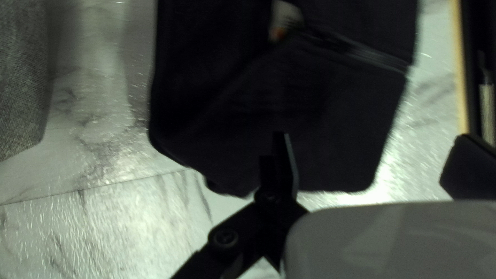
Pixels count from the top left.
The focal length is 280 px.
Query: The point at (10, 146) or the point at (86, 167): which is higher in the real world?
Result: the point at (10, 146)
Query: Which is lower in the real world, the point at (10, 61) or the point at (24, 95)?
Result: the point at (24, 95)
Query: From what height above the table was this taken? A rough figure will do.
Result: 30 cm
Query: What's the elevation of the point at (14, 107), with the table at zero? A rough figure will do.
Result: 4 cm
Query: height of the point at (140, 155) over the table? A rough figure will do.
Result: 0 cm
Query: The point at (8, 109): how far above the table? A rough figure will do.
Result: 4 cm
